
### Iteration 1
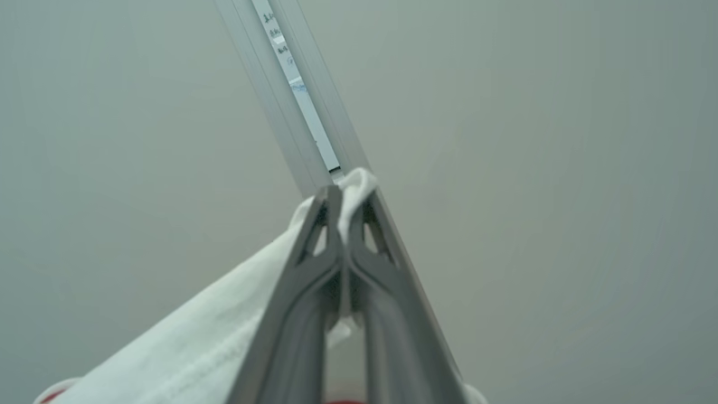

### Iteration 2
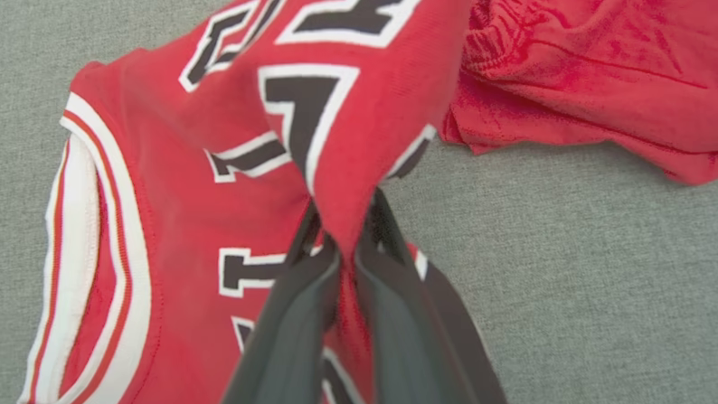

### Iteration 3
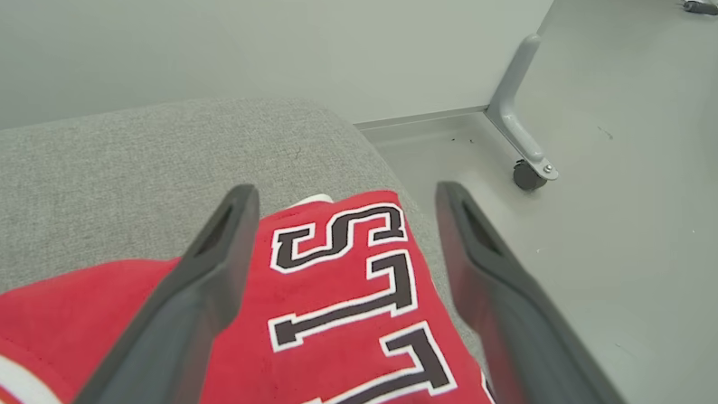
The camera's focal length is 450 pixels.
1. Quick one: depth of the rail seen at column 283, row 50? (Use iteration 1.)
Estimated at 473 mm.
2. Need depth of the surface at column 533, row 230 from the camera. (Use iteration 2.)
The surface at column 533, row 230 sits about 208 mm away.
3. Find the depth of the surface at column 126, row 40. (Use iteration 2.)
Maybe 240 mm.
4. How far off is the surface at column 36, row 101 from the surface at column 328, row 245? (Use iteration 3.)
Looks like 519 mm.
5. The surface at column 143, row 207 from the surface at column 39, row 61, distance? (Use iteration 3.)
About 383 mm.
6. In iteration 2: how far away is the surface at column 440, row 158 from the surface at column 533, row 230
It's about 52 mm.
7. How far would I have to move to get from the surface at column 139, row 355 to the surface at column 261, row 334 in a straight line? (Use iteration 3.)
Straight line: 133 mm.
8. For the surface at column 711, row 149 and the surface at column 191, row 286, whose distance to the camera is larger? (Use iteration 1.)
The surface at column 191, row 286 is further.
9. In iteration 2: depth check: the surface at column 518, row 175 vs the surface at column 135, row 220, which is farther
the surface at column 518, row 175
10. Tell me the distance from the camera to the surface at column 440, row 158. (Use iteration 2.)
Roughly 215 mm from the viewpoint.
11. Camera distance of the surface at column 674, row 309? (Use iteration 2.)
Approximately 198 mm.
